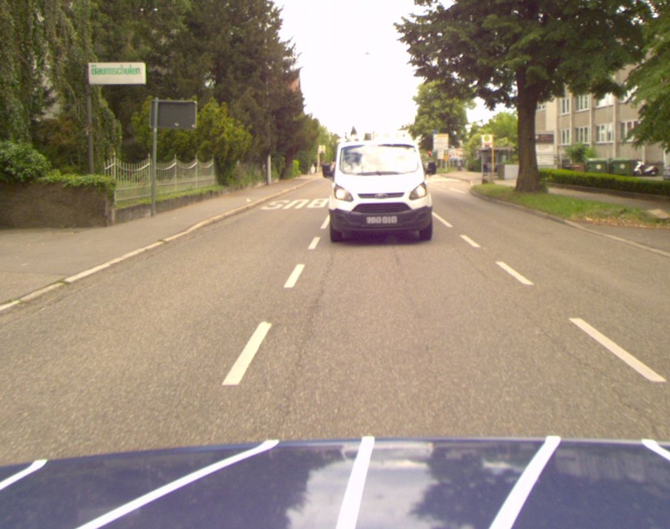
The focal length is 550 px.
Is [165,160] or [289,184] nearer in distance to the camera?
[165,160]

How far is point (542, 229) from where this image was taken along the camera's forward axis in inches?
513

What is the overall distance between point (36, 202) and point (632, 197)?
1918 centimetres

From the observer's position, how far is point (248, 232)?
13694 millimetres

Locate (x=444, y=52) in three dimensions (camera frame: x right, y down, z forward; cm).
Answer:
(403, -768, 1872)

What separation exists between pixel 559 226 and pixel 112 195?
428 inches

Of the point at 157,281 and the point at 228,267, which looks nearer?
the point at 157,281

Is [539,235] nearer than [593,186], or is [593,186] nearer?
[539,235]

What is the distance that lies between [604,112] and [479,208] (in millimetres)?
35001

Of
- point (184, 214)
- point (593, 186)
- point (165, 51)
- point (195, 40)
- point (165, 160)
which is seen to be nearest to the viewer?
point (184, 214)

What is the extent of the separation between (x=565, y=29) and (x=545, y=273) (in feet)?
41.8

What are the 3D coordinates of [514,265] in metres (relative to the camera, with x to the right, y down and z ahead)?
(2.86, -0.01, 8.60)

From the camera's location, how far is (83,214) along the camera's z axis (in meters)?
12.8

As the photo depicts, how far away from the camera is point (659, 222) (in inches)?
466

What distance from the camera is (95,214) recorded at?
1285 centimetres

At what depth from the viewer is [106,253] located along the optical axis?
1054 centimetres

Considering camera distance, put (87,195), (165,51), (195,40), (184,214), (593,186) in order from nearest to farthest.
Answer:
1. (87,195)
2. (184,214)
3. (593,186)
4. (195,40)
5. (165,51)

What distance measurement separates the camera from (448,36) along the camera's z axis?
1744 centimetres

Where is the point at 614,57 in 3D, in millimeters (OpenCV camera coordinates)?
(9232, -6723, 16550)

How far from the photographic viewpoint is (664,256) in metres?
9.25

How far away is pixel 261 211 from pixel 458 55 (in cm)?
899

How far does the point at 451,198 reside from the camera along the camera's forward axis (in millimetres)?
22833

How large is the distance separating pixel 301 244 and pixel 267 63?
20.8m
